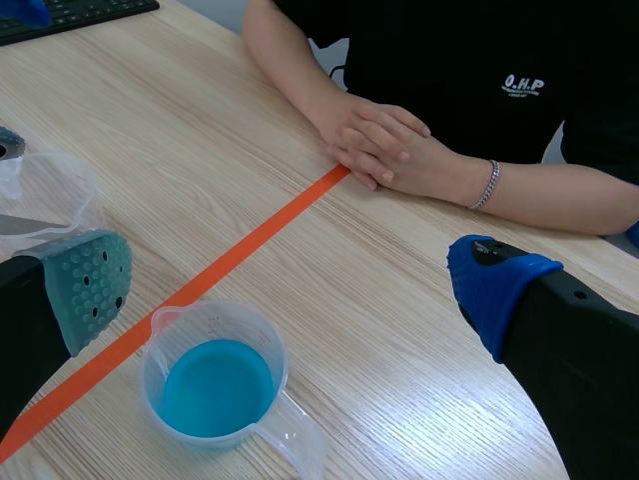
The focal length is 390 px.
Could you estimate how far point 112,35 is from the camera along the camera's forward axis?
62.5cm

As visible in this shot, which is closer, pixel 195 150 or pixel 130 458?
pixel 130 458

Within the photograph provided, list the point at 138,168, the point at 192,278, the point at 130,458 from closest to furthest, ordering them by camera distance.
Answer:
the point at 130,458, the point at 192,278, the point at 138,168

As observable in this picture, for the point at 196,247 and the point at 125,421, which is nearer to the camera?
the point at 125,421

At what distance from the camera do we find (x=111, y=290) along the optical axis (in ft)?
0.332

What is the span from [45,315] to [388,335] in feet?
1.072

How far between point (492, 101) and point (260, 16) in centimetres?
37.1

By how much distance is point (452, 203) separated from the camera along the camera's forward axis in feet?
1.637

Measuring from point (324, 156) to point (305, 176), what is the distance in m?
0.050

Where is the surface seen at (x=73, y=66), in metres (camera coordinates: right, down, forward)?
(-0.366, -0.249, 0.560)

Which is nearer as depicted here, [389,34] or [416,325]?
[416,325]

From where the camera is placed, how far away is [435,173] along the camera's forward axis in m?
0.470

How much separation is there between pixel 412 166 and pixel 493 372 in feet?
0.783

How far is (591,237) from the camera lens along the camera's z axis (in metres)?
0.505

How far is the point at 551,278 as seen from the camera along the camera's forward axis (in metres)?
0.082

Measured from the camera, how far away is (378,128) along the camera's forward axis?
453 millimetres

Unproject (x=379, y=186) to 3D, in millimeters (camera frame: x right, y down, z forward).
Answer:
(70, -66, 503)

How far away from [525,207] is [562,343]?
0.456 meters

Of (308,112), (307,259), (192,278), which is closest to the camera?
(192,278)

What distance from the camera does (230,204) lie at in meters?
0.447

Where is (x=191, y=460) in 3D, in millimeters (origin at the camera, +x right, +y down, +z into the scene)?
(-100, 166, 288)

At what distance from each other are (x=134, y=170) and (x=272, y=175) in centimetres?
16.1

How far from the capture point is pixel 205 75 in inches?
23.49
